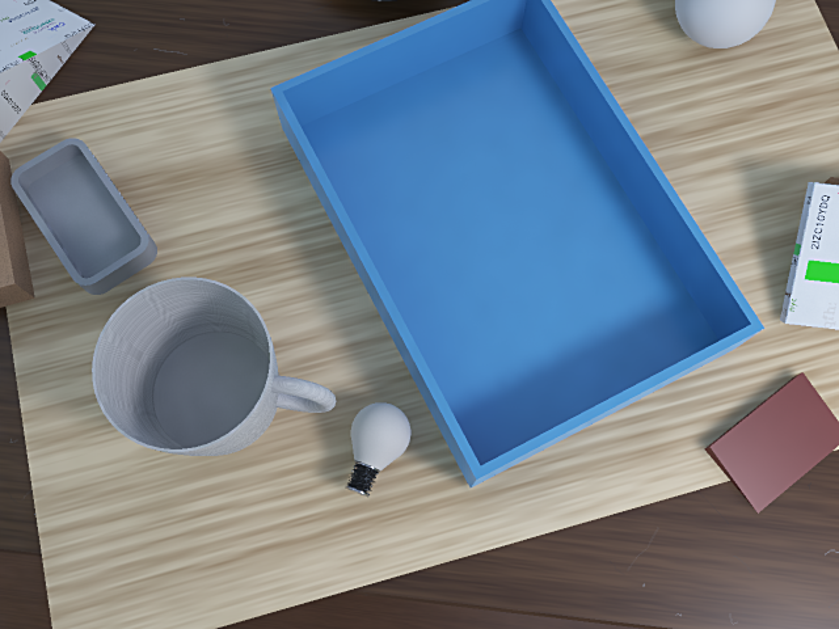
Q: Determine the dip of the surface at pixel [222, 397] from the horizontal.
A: roughly 0°
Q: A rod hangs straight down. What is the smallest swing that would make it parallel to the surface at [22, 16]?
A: roughly 61°
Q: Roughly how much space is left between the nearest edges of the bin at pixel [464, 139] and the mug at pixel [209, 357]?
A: roughly 5.0cm
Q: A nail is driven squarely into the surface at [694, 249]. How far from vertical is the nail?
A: roughly 89°
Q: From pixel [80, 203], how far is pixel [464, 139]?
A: roughly 26.6cm
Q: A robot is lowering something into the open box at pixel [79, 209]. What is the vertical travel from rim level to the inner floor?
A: roughly 1.5cm
